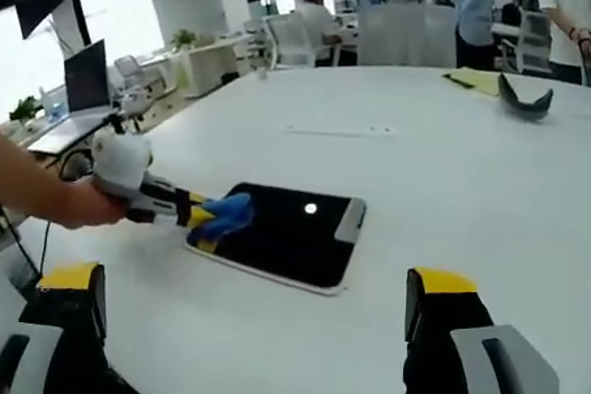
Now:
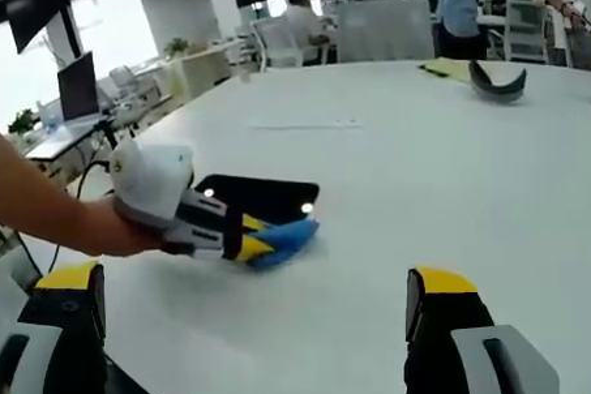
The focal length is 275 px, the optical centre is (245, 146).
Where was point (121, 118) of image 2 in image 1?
[126, 109]
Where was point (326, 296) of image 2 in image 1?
[377, 324]
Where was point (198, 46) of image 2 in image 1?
[206, 39]
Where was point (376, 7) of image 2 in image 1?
[397, 10]
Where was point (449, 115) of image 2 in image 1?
[478, 130]
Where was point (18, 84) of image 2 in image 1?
[22, 70]
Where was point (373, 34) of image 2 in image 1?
[394, 38]
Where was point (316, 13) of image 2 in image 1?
[330, 12]
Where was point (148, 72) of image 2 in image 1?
[153, 63]
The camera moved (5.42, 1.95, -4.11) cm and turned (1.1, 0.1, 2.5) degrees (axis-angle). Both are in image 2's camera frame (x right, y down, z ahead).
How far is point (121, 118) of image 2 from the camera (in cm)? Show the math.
Match in image 1: (126, 109)
Lens distortion: too large to triangulate
Estimated depth: about 315.2 cm
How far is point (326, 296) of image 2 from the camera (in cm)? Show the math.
Match in image 1: (377, 324)
Lens distortion: too large to triangulate
Estimated depth: about 24.5 cm
